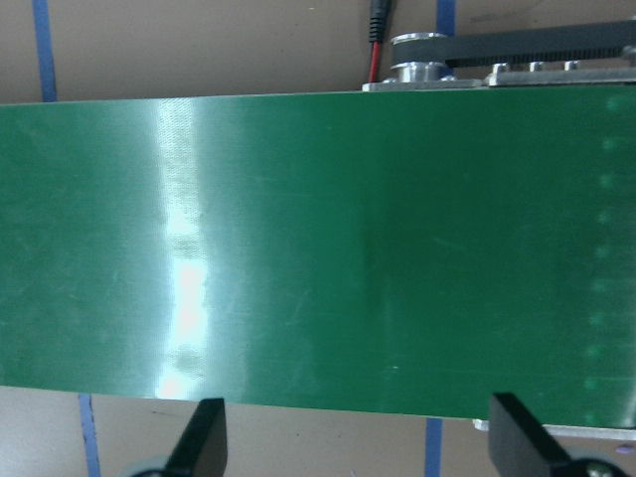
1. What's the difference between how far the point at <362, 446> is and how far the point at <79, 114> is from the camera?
Approx. 3.7 in
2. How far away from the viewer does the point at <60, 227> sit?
Approx. 8.9 in
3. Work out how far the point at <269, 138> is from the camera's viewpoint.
Approx. 8.0 in
